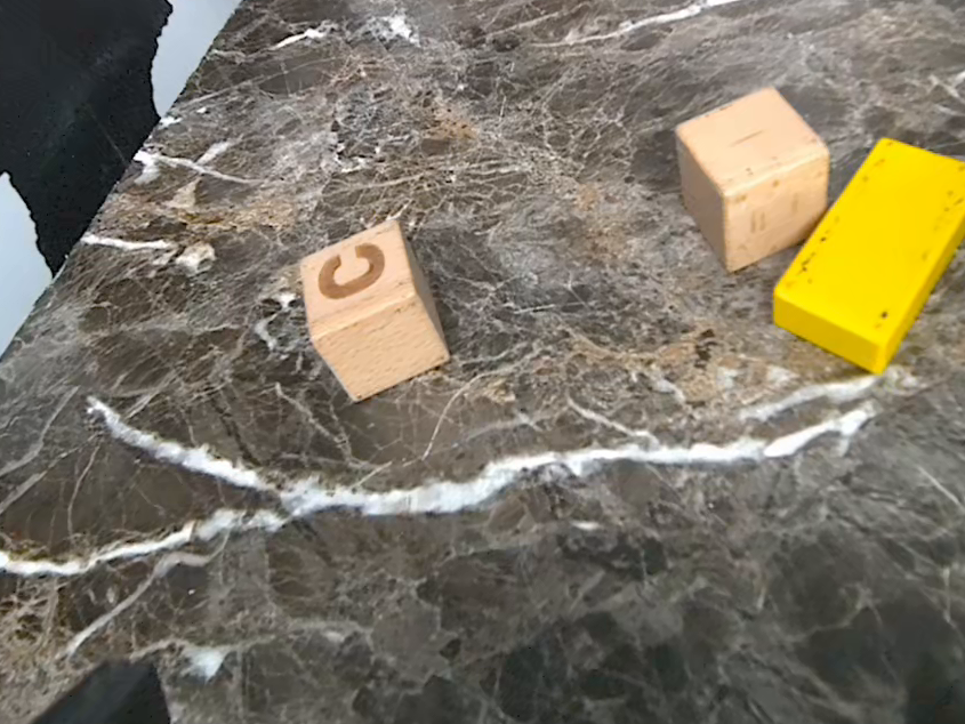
> How wide do my fingers need to spread to hold the wooden block near (x=372, y=311)? [millimetres] Roughly is fine.
Around 32mm
> depth of the yellow block near (x=852, y=291)
[millimetres] Roughly is fine.
Around 182mm
